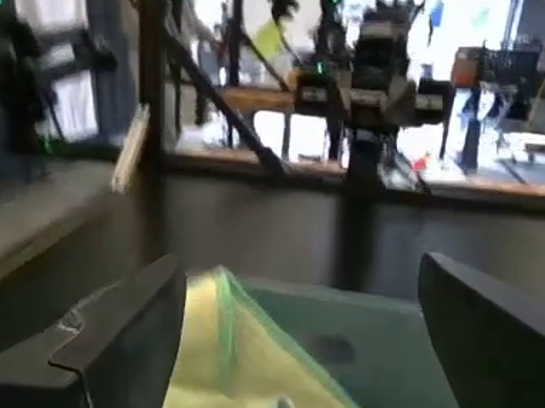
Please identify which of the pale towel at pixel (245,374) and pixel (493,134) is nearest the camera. pale towel at pixel (245,374)
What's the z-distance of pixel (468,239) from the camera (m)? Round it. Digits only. 0.63
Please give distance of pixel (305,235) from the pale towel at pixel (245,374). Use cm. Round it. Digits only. 40
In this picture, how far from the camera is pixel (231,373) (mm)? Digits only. 205
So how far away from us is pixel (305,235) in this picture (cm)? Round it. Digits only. 60
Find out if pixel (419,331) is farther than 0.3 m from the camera Nope
